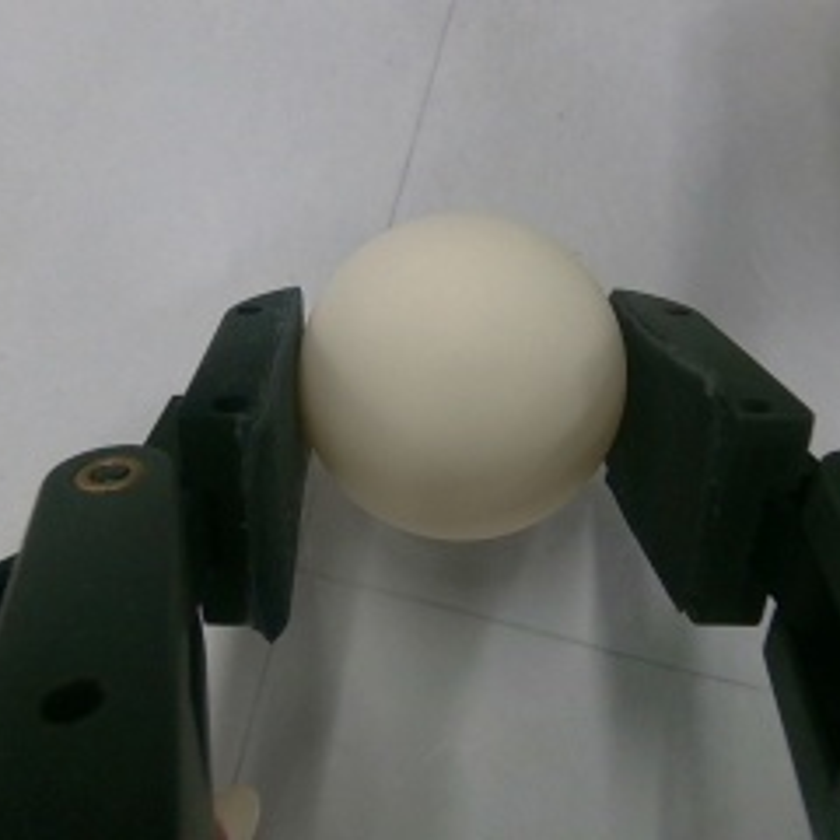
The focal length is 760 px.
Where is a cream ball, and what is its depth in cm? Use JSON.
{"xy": [463, 372], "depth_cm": 7.0}
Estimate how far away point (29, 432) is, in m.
0.110
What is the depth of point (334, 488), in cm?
11.3
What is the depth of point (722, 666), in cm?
11.2
